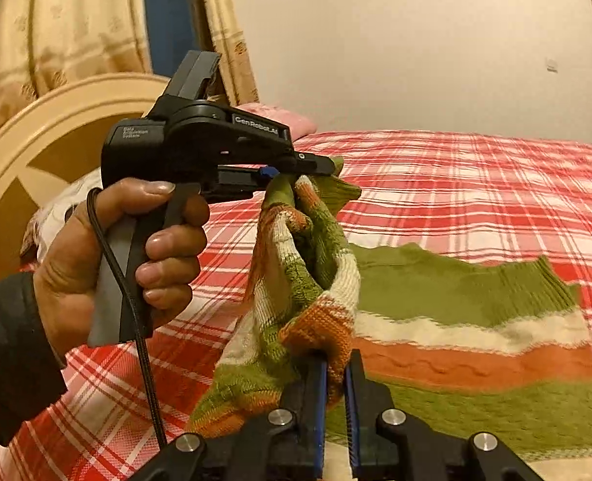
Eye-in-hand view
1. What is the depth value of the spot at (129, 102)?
The camera is 983 mm from the spot at (129, 102).
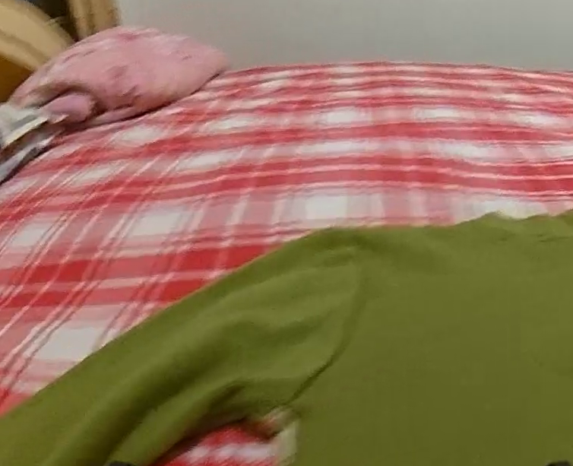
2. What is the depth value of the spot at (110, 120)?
The camera is 886 mm from the spot at (110, 120).
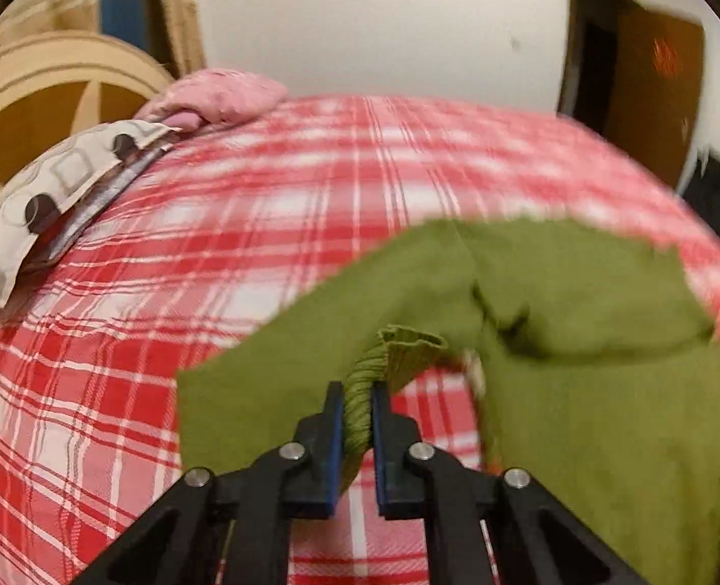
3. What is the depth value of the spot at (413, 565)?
The camera is 112 mm from the spot at (413, 565).
